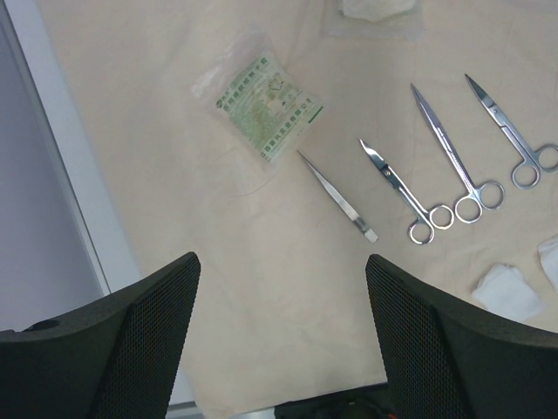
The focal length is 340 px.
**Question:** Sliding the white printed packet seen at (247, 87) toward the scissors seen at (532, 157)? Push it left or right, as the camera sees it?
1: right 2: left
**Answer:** 1: right

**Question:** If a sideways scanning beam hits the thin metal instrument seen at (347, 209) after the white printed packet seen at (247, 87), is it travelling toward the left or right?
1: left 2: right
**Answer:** 2: right

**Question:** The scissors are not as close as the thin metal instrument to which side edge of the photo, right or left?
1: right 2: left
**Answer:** 2: left

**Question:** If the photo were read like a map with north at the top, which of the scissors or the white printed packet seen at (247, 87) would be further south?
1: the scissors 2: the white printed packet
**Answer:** 1: the scissors

